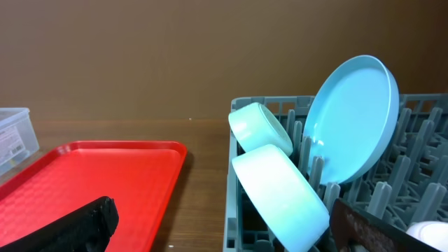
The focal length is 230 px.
With respect to the fingers, the light blue plate at (351, 122) is located on the right.
Projected onto the approach axis, the distance from the fingertips to the red tray at (127, 171) comes to 11.0 inches.
The forward distance from the fingertips along the gripper's axis to the light blue plate at (351, 122) is 9.1 inches.
Relative to the end effector, the red tray at (127, 171) falls on the left.
